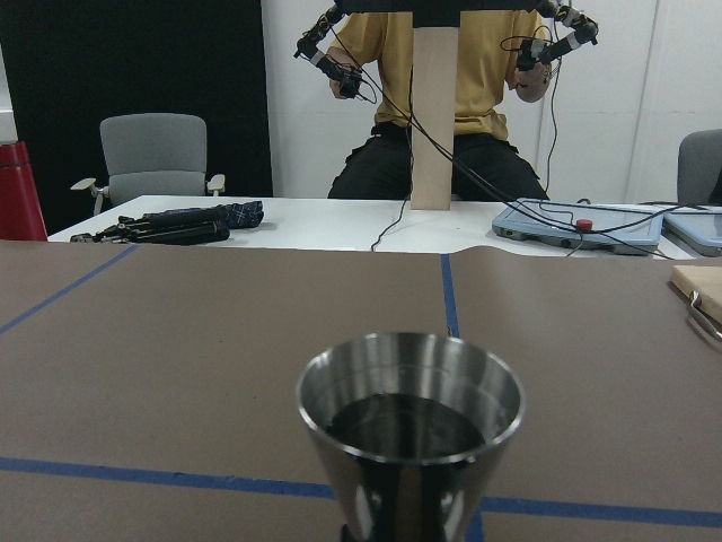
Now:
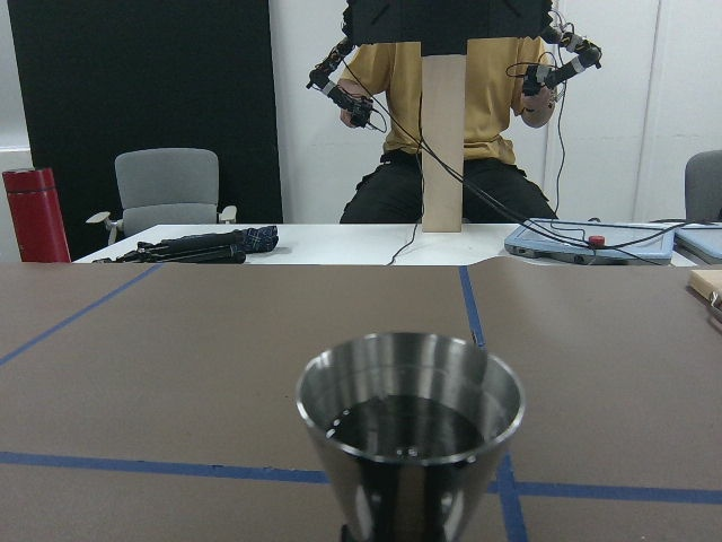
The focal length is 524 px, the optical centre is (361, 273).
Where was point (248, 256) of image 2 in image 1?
[232, 233]
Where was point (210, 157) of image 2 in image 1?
[198, 123]
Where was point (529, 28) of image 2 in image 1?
[525, 2]
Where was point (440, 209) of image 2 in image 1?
[429, 186]
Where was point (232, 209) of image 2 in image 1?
[221, 178]
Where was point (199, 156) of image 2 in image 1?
[186, 122]
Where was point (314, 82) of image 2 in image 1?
[301, 52]
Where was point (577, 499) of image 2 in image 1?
[539, 517]
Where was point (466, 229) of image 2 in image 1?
[455, 208]
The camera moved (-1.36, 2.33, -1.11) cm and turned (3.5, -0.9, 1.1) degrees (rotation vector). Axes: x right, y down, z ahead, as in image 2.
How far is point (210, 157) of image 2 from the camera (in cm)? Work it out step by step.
Match in image 1: (198, 123)
Lens distortion: small
Without the rotation = (198, 123) rotated by (-3.5, 0.9, -1.1) degrees = (207, 161)
Shift in y = 161 - 157 = 4 px, too small to triangulate
Depth ≈ 233.5 cm
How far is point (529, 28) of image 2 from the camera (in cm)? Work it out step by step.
Match in image 1: (525, 2)
Lens distortion: small
Without the rotation = (525, 2) rotated by (-3.5, 0.9, -1.1) degrees = (524, 37)
Shift in y = 37 - 28 = 9 px, too small to triangulate
Depth ≈ 110.2 cm
